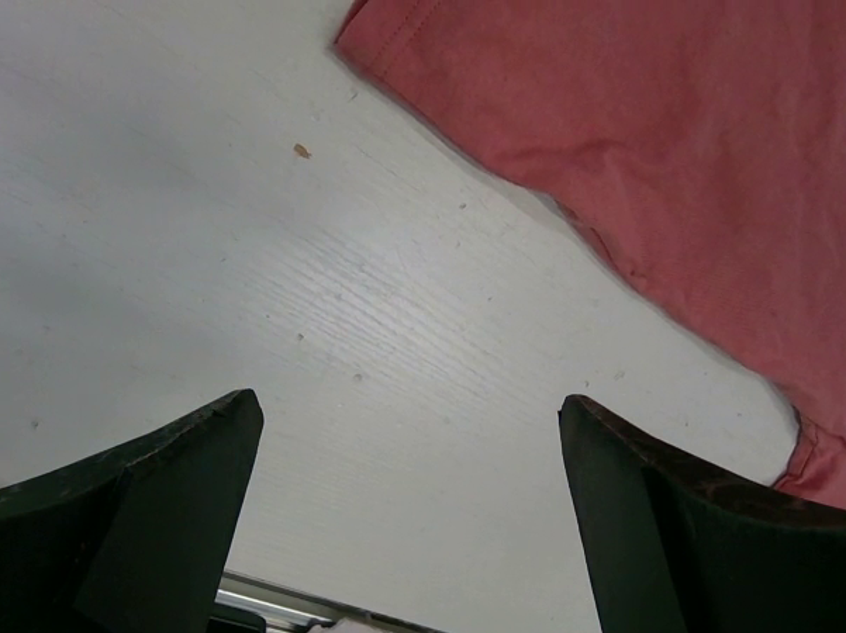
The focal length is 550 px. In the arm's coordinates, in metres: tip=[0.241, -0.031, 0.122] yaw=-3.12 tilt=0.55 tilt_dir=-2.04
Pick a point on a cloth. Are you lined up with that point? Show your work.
Cloth: at (708, 134)
Spot straight below the gripper: (348, 286)
Gap right in the picture ≈ 0.167 m
Gap up in the picture ≈ 0.062 m
Picture right, in the arm's axes = (cos(yaw), sin(yaw)) = (cos(-3.12), sin(-3.12)) = (-1.000, -0.022)
Picture up, in the arm's axes = (-sin(yaw), cos(yaw)) = (0.022, -1.000)
Move = gap right × picture right + gap up × picture up = 0.167 × (-1.000, -0.022) + 0.062 × (0.022, -1.000) = (-0.166, -0.066) m
Goal = tip + move = (0.241, -0.031) + (-0.166, -0.066) = (0.075, -0.097) m
Length of the move = √((-0.166)² + (-0.066)²) = 0.179 m
Lined up (within 0.02 m)? 0.179 ≥ 0.02, so no
